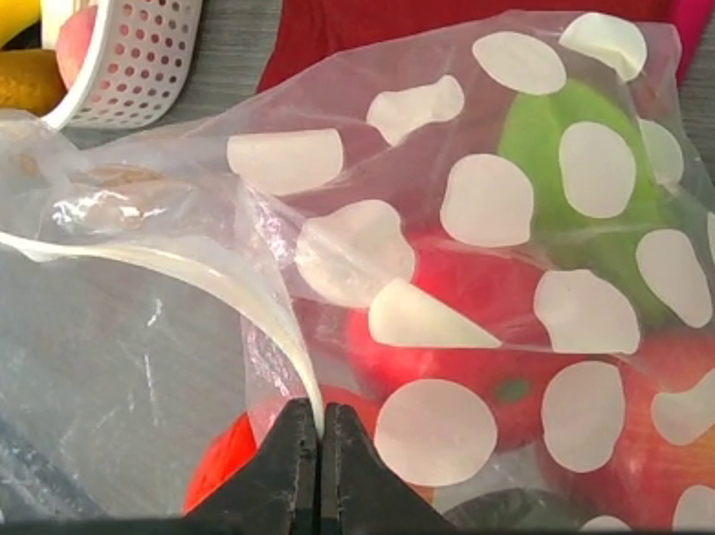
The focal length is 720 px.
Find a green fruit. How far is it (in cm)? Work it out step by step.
Location: (600, 244)
Endpoints: (552, 94), (644, 321)
Apparent size = √((644 - 552)² + (321 - 94)²) = 245 px
Physical size ≈ 7.1 cm
Depth = focal length · physical size / apparent size = 720 · 7.1 / 245 = 20.9 cm
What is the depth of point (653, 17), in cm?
27.1
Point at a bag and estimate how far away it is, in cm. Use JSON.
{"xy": [462, 233], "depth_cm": 18.3}
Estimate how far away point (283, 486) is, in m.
0.10
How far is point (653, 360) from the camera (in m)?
0.19
